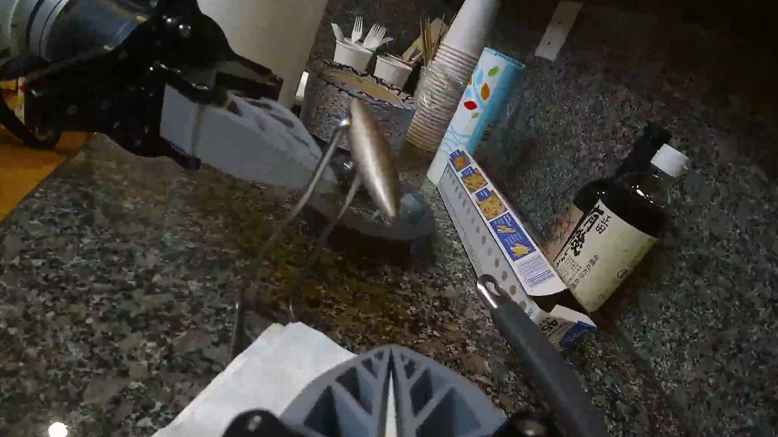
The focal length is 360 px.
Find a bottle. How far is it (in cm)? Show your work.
Location: (610, 240)
Opposite edges: (594, 203), (652, 245)
Size in the image = sqrt((652 - 594)^2 + (245 - 203)^2) = 72 px
Physical size: about 6.7 cm
Distance from the camera = focal length * physical size / size in the image = 360 * 6.7 / 72 = 33.5 cm
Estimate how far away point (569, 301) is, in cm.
29.3
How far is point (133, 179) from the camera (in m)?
0.31
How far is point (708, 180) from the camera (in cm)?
33.4
